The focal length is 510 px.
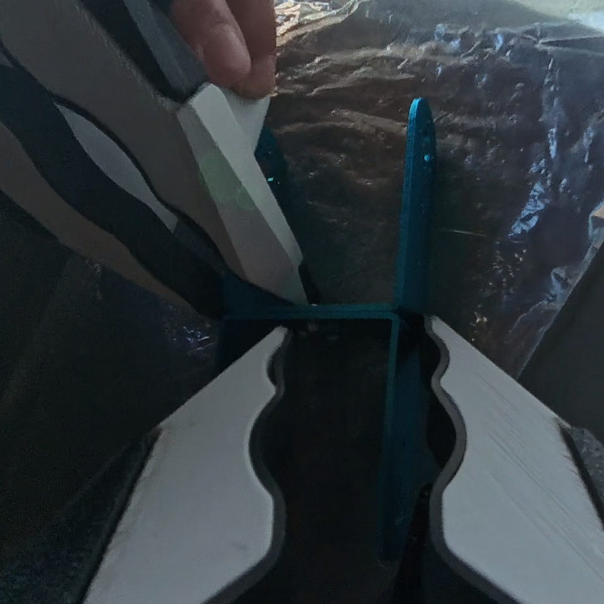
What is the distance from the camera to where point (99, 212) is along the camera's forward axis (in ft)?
0.510

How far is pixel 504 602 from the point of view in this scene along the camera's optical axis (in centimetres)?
5.7

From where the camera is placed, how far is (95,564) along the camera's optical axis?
6.9cm

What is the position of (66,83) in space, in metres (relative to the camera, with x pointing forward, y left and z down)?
(0.127, 0.049, -0.045)

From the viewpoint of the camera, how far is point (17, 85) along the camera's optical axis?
5.81 inches

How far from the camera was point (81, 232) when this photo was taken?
0.159m

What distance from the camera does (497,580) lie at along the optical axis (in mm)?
60

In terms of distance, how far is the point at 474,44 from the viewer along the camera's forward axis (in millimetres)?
171

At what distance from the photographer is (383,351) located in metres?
0.155

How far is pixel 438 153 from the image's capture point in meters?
0.166
